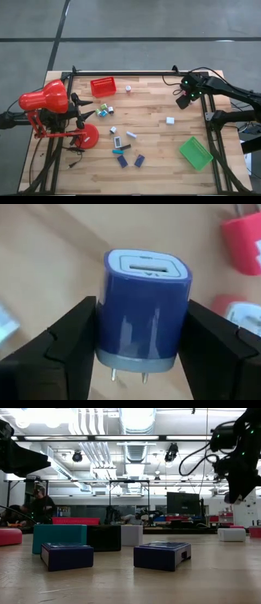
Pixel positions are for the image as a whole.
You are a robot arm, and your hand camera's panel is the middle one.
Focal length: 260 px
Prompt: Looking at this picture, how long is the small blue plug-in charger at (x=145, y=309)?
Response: 0.043 m

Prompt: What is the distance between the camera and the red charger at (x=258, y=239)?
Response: 0.164 m

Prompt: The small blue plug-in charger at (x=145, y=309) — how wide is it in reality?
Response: 0.028 m

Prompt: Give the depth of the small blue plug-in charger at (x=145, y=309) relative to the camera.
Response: 0.081 m

